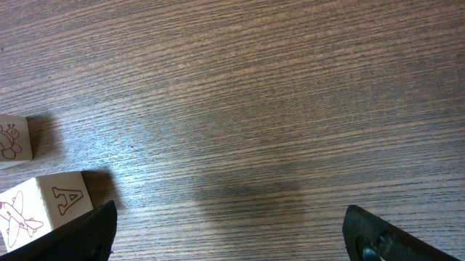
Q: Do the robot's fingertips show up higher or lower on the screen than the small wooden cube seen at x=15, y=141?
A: lower
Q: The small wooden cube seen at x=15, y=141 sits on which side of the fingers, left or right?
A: left
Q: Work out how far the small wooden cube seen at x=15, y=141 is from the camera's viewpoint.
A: around 5.7 inches
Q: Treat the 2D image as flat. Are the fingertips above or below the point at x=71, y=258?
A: above
